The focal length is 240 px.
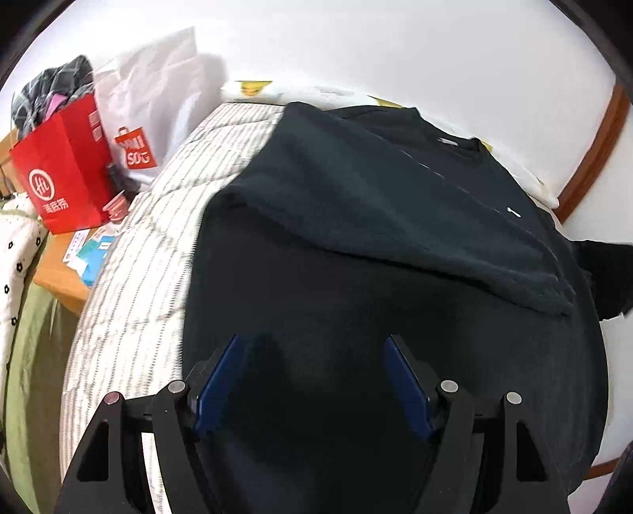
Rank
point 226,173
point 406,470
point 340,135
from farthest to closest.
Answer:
point 340,135, point 226,173, point 406,470

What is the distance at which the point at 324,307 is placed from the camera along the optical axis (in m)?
0.15

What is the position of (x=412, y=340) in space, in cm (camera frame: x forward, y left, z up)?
(15.2, -6.8, -4.5)

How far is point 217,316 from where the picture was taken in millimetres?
142

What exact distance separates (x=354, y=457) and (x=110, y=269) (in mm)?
222

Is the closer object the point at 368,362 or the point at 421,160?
the point at 368,362

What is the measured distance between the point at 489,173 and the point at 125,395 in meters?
0.59

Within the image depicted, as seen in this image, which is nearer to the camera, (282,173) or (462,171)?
(282,173)

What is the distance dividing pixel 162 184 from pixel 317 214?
0.558ft

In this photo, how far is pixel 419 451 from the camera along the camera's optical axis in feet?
0.37

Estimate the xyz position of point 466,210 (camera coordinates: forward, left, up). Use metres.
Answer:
(0.240, -0.182, 0.077)

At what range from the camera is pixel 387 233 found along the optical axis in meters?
0.18

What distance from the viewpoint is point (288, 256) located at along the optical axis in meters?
0.17

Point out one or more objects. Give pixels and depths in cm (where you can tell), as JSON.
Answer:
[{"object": "striped mattress", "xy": [149, 237], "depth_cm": 17.0}, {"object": "wooden bedside stand", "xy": [59, 277]}, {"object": "white shopping bag", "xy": [154, 102], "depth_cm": 25.5}, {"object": "red paper bag", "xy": [59, 181]}]

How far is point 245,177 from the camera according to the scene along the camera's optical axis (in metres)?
0.20

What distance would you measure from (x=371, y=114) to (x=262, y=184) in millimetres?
283

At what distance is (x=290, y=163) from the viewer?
0.21 m

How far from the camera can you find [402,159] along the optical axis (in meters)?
0.27
